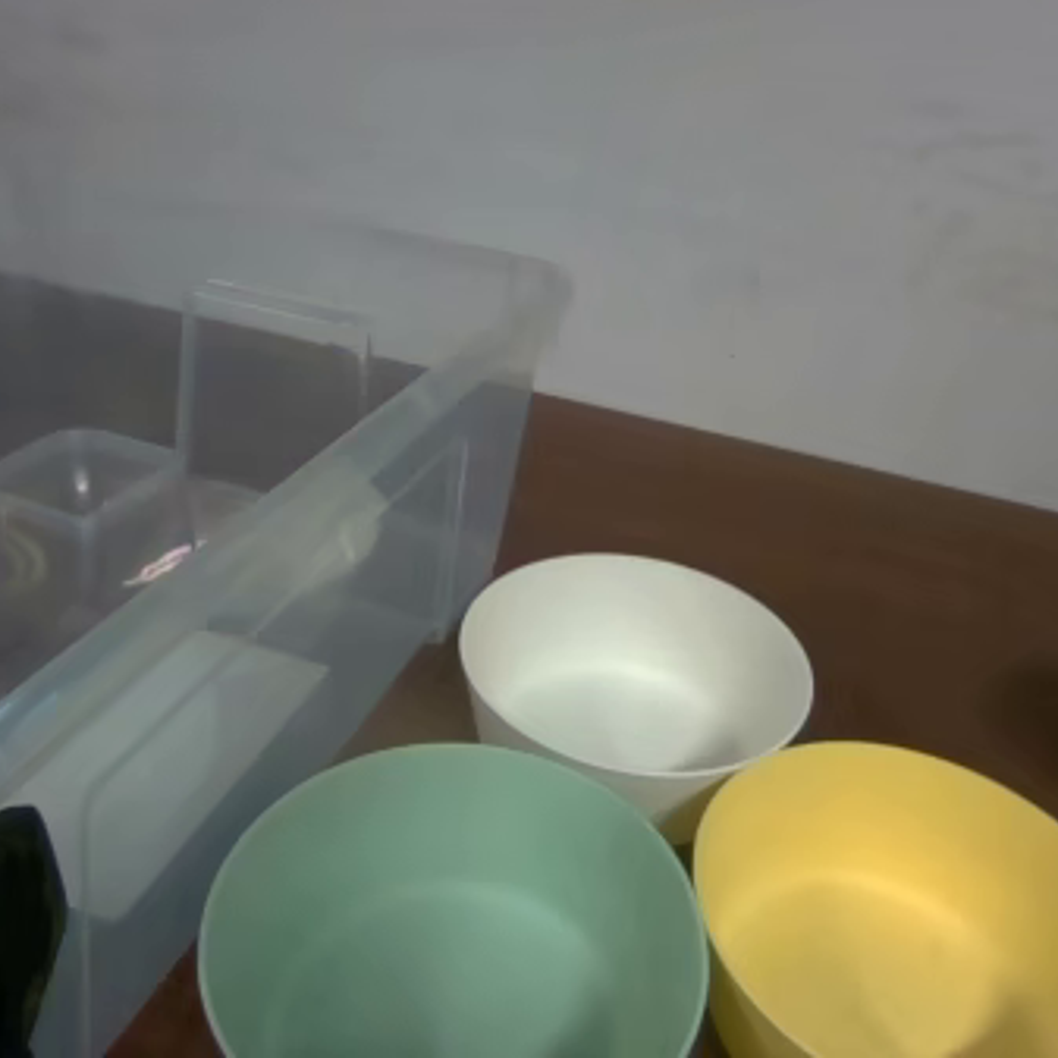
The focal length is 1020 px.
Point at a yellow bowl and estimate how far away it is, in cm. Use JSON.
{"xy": [890, 874], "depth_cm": 32.0}
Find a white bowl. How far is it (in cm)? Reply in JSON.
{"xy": [638, 670], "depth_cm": 40.4}
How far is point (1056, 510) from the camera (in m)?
0.587
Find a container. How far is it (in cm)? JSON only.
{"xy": [51, 572], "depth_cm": 41.8}
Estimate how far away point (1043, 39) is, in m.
0.494
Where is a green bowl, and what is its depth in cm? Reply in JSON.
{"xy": [450, 912], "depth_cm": 29.5}
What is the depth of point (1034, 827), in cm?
29.7
